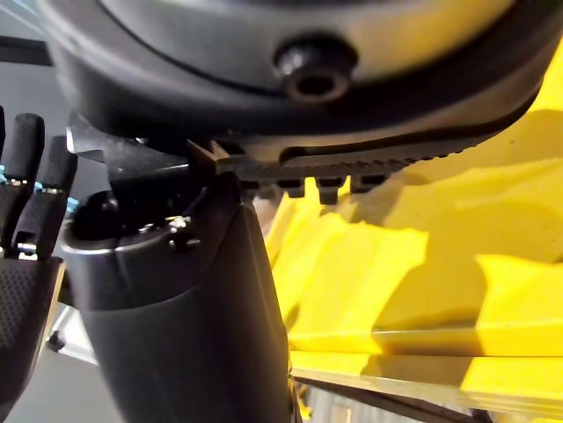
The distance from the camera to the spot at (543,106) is 11.8 cm.
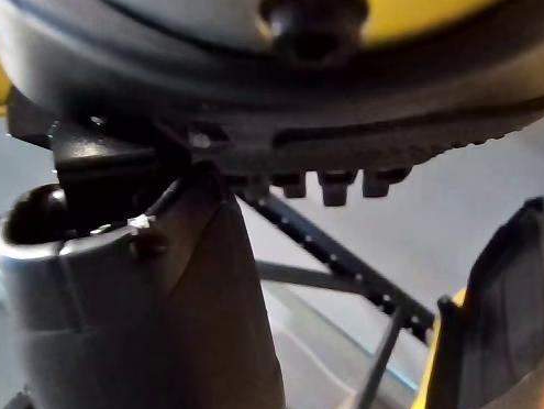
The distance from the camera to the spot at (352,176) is 8.8 cm.
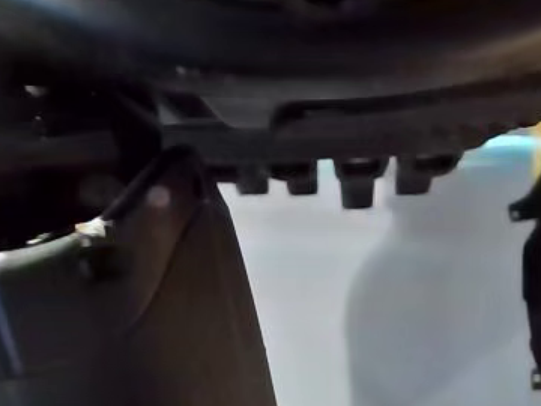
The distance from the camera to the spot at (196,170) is 7.3 cm.
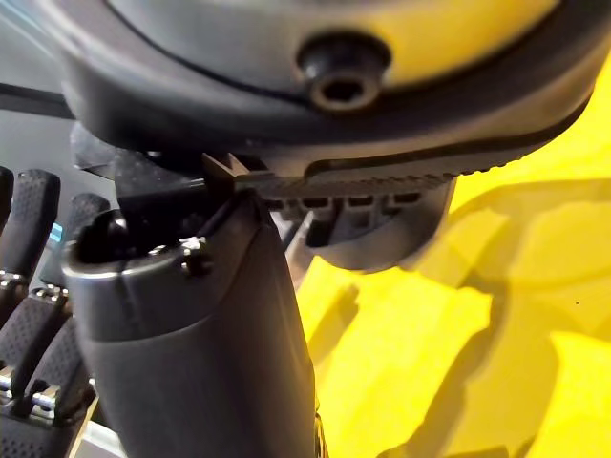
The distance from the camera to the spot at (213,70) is 5.7 cm.
